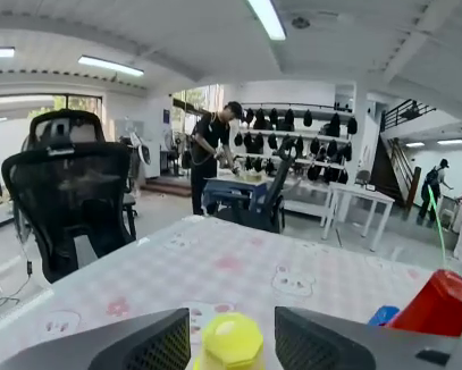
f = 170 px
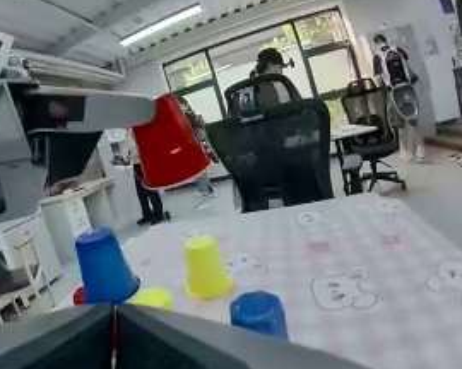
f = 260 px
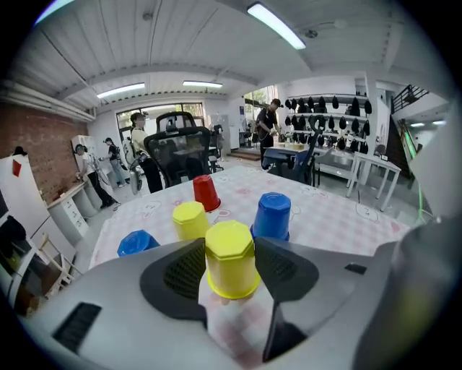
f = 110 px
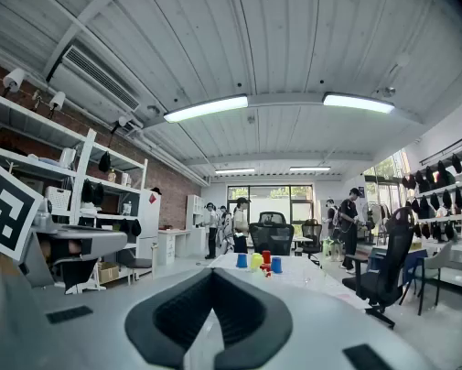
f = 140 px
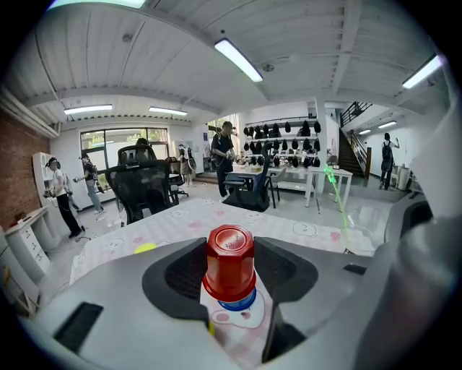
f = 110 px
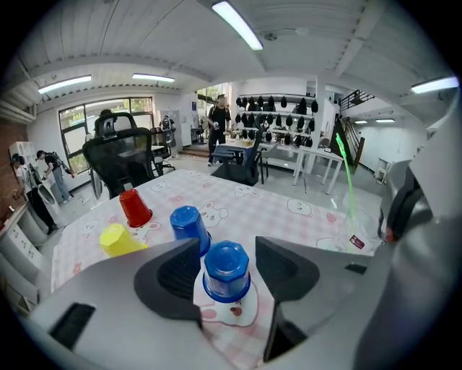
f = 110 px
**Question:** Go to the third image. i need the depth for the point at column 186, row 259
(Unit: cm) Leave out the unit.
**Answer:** 7

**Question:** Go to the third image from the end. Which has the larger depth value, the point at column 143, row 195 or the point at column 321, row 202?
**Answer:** point at column 321, row 202

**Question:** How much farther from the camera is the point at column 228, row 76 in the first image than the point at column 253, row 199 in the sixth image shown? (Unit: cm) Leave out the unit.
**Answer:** 345

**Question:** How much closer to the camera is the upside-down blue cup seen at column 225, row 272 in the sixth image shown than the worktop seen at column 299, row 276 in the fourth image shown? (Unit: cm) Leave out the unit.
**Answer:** 50

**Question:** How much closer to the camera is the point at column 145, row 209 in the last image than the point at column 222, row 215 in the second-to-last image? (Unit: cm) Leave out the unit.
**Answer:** 20

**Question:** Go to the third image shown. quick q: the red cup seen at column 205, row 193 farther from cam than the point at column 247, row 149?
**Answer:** no

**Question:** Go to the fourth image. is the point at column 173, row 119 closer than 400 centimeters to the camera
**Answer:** yes

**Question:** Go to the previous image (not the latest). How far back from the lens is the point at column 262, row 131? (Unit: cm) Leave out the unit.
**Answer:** 278

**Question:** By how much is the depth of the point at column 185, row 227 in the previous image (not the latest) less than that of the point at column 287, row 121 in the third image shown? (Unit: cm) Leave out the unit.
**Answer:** 207

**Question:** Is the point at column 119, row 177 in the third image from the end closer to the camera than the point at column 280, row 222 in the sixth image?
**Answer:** no

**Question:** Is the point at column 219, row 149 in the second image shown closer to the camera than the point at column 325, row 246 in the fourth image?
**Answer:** yes

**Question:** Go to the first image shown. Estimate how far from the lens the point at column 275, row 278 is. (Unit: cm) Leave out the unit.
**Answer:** 27

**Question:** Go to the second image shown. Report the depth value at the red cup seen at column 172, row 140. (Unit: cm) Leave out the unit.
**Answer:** 22

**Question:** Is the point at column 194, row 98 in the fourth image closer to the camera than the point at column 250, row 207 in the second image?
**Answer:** no

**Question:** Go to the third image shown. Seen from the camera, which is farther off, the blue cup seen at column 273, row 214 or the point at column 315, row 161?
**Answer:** point at column 315, row 161

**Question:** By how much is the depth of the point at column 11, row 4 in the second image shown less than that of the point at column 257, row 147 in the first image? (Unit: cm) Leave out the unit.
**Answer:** 151

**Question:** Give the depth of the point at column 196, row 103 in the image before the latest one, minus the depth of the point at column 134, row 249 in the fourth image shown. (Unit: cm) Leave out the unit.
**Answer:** 124

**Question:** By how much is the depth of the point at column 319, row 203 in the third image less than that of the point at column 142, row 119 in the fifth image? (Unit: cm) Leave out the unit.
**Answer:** 281

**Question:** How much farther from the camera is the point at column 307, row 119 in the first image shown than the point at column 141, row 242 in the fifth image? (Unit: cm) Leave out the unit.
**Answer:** 240

